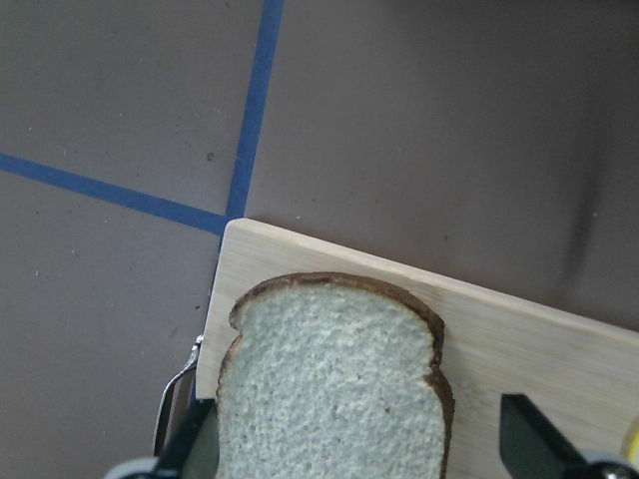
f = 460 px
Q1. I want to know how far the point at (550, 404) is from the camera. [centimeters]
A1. Estimated at 17.7 cm.

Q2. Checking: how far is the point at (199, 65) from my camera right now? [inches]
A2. I'd estimate 8.9 in.

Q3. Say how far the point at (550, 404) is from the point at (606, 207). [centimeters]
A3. About 7.9 cm.

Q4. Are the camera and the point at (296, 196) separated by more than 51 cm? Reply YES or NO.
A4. NO

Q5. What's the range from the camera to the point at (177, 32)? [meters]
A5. It's about 0.227 m away.

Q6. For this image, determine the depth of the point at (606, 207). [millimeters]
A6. Somewhere near 176 mm.

